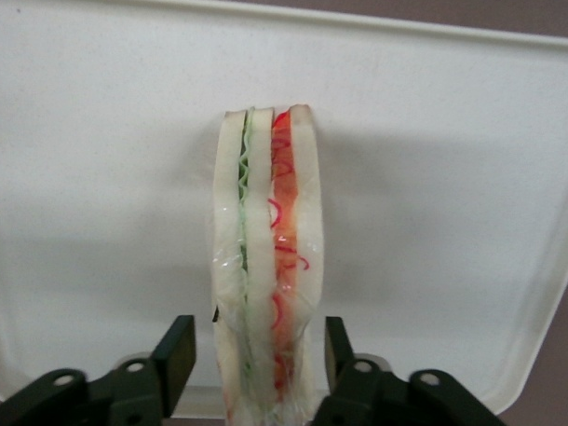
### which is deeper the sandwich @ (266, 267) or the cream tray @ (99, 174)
The cream tray

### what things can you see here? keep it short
a wrapped sandwich, a white tray, black gripper fingers

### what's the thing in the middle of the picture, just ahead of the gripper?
it's a sandwich in clear plastic wrap, with green and red fillings.

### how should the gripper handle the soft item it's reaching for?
close gently on its sides with light force so the bread and filling don't get squashed.

